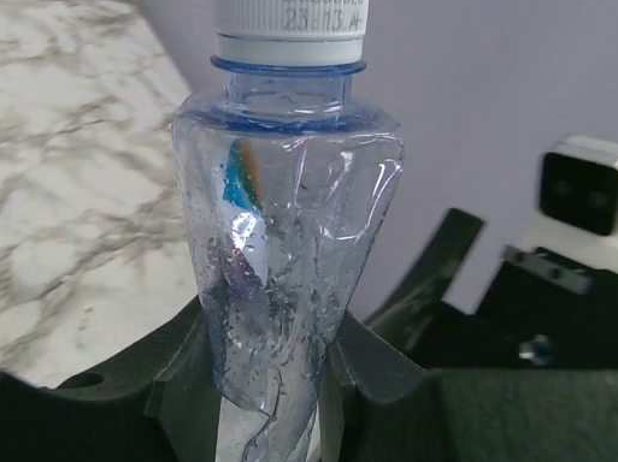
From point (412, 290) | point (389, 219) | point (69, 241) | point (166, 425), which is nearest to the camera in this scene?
point (166, 425)

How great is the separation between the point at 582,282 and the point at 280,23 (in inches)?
8.26

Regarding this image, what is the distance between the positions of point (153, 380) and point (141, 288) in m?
0.449

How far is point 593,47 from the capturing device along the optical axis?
0.577 m

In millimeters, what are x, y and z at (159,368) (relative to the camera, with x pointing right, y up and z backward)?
(-26, -24, -80)

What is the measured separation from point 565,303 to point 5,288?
0.411 m

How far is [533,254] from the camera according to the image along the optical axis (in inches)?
10.04

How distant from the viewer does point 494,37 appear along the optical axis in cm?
61.6

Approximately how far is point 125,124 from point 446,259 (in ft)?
1.622

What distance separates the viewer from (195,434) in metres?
0.090

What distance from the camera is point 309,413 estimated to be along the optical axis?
0.406 feet

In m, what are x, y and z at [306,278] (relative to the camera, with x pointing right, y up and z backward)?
(-0.001, -0.011, -0.105)

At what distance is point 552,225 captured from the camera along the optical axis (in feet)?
0.862

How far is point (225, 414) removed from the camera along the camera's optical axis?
12.2cm

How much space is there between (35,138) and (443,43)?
52.0 centimetres

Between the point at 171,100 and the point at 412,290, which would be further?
the point at 171,100

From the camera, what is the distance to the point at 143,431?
6.0cm

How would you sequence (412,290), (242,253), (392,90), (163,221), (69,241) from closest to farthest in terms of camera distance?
(242,253) < (412,290) < (69,241) < (163,221) < (392,90)

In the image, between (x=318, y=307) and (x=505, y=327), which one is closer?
(x=318, y=307)

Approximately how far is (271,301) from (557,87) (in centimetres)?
62.3

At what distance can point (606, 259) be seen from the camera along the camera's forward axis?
9.56 inches

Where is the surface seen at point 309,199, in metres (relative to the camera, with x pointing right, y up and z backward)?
(0.000, 0.007, -0.098)

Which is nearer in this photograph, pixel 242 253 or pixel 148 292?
pixel 242 253
